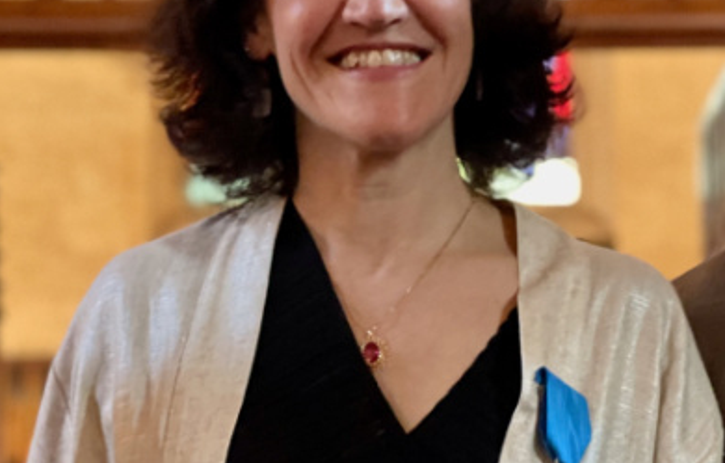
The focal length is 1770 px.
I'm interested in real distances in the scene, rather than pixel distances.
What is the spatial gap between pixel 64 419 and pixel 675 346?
0.73 meters

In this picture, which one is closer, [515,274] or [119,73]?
[515,274]

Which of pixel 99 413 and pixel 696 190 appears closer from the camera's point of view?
pixel 99 413

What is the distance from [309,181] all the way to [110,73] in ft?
28.8

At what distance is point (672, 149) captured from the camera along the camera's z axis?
10628 millimetres

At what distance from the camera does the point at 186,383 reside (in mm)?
2001

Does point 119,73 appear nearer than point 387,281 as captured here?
No

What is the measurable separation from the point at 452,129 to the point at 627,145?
8.60 m

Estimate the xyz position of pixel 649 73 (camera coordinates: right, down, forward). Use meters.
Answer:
(1.70, -0.94, 10.68)

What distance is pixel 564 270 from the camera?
2052mm

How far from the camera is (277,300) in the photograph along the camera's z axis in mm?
2071

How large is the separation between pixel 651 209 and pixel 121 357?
8752 mm

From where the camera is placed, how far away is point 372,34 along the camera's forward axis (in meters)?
1.98

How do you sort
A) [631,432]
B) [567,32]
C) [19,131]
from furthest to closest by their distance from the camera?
[19,131] → [567,32] → [631,432]

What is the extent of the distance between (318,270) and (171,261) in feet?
0.62

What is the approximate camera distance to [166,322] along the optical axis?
6.83ft

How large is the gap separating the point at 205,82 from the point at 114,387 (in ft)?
1.34

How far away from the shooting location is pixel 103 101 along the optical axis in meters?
10.7

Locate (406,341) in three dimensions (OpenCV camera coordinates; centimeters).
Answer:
(5, 13, 203)

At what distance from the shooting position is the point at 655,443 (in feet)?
6.51

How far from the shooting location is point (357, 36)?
1986mm

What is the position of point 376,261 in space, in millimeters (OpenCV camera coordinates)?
(16, 35, 2102)

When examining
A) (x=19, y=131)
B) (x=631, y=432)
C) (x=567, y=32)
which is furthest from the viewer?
(x=19, y=131)
